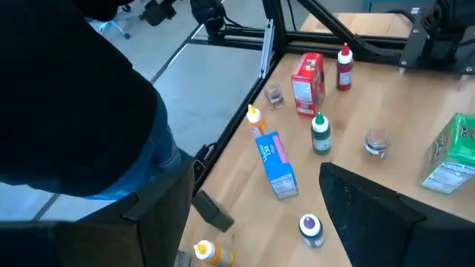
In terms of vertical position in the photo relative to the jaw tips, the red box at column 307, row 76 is further up.
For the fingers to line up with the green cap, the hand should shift 5.3 inches right.
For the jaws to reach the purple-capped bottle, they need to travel 3.6 inches right, 7.3 inches down and 6.7 inches forward.
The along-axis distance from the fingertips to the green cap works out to 11.9 inches.
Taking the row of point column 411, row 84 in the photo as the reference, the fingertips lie below it.
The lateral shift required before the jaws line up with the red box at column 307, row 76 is 4.9 inches right.
